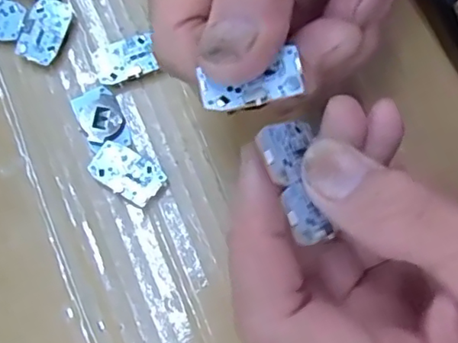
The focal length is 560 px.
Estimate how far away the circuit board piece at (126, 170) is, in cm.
23.0
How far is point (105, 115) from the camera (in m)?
0.23
